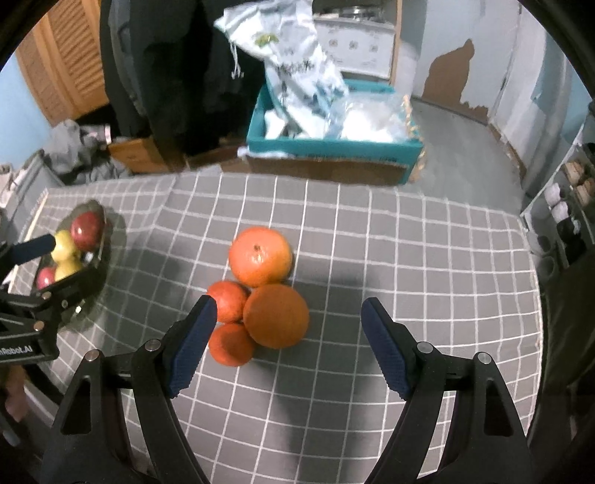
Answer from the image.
Depth estimate for the dark red apple at 92,236, please. -> 10.6 inches.
Quick check: the orange at 275,313 wider than 4.2 inches? (yes/no) -> No.
Where along the depth axis is the orange at 275,313, counting from the camera? -> 7.6 inches.
